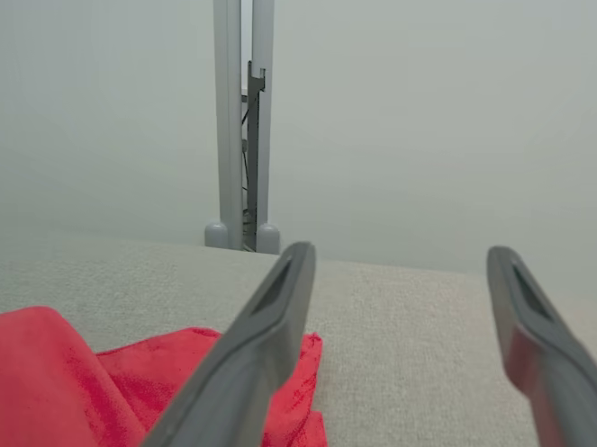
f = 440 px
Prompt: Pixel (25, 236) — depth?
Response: Pixel (25, 236) sits about 48.2 cm away.

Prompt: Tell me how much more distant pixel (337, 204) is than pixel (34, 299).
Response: Pixel (337, 204) sits 41.9 cm further back.

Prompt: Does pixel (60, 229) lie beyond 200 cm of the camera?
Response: No

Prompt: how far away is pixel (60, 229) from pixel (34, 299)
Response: Around 54.7 cm, point to point.

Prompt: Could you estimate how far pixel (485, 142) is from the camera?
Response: About 70.4 cm.

